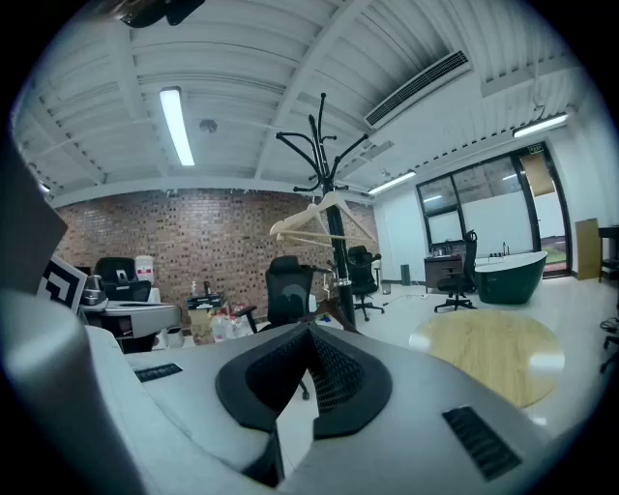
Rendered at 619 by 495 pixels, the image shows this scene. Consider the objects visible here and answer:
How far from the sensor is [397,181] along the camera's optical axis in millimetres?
4060

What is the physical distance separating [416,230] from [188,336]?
25.543ft

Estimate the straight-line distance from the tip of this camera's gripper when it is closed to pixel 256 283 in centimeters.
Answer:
369.2

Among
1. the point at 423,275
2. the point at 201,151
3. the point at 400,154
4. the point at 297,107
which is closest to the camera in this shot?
the point at 297,107

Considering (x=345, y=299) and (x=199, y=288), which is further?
(x=199, y=288)

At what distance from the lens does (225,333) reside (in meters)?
2.051

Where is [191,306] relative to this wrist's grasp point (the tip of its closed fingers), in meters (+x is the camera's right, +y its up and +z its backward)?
(-2.060, -1.142, -2.100)

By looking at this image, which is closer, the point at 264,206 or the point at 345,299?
the point at 345,299

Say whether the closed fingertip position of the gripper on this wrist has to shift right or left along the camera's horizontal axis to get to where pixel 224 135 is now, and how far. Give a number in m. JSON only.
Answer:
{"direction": "left", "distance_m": 1.631}

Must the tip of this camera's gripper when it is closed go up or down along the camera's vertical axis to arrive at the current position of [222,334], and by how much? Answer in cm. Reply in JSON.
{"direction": "down", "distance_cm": 147.2}

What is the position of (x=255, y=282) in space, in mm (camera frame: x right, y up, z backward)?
(-1178, -1003, -3474)

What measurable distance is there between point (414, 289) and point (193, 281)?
6567 millimetres

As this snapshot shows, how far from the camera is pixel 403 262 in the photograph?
5.374m

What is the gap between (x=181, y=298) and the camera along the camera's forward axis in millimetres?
2568

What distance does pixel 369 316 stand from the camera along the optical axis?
10.480 feet

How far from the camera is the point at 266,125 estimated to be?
7.061 feet

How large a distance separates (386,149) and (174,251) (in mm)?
5547

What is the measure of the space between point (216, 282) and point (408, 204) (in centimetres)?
691.5

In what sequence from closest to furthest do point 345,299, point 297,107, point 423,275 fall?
point 345,299 < point 297,107 < point 423,275

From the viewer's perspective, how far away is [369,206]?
639.7cm

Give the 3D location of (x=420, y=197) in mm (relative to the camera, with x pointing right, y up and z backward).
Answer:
(4542, 1728, -4813)

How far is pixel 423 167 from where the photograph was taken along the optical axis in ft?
13.579

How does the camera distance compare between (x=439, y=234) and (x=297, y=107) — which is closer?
(x=297, y=107)

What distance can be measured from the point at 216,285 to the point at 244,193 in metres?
2.390

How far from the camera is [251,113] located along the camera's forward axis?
210.0 cm

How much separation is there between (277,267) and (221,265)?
1.934 metres

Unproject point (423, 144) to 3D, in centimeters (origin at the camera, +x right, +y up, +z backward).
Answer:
(329.4, 269.5, -300.2)
